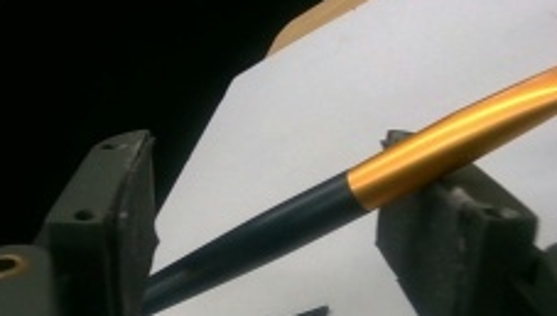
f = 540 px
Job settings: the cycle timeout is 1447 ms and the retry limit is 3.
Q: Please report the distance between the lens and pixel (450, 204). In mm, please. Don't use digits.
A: eighty millimetres
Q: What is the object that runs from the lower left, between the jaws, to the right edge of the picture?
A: A slim, pen-like rod, dark and shiny gold
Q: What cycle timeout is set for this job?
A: The cycle timeout is set to 1447 ms.
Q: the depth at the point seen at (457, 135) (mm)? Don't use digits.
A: eighty-one millimetres
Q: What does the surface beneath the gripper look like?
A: A flat, white, paper-like sheet
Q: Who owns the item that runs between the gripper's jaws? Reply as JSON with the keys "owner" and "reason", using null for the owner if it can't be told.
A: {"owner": null, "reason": "The photo doesn't show who owns it."}
